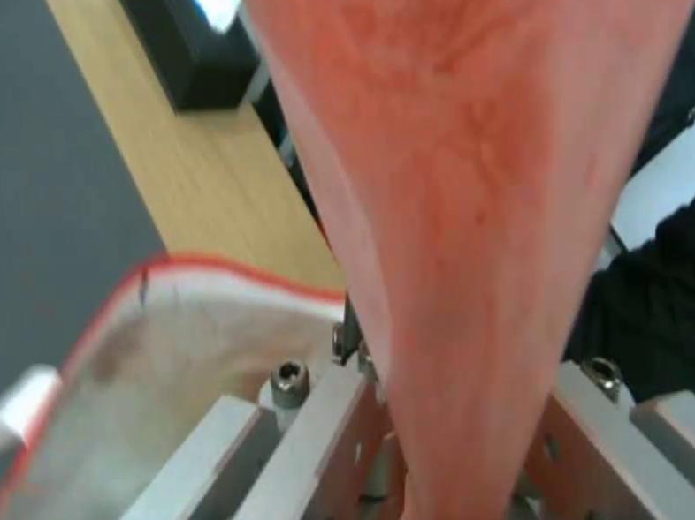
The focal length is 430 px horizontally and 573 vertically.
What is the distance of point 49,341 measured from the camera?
1.449 feet

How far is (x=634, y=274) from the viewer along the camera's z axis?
0.705 metres

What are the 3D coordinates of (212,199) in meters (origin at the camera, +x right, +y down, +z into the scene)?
(-0.190, -0.066, 0.618)

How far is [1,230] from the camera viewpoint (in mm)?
453

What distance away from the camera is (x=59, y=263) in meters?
0.474

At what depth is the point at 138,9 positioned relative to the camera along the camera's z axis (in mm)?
631

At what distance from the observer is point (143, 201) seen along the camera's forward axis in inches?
21.83

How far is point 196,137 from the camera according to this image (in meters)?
0.640

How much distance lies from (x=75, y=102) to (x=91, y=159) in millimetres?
62

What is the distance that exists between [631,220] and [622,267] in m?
1.639

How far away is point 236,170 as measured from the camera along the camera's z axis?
664mm

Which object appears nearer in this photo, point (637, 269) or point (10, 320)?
point (10, 320)

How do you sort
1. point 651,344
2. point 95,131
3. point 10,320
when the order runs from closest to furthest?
point 10,320 < point 95,131 < point 651,344

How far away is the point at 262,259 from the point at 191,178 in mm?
128

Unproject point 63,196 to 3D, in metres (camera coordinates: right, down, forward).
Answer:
(-0.320, -0.054, 0.499)

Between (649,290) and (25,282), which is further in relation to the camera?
(649,290)

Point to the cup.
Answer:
(480, 198)

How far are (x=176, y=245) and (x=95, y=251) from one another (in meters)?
0.089
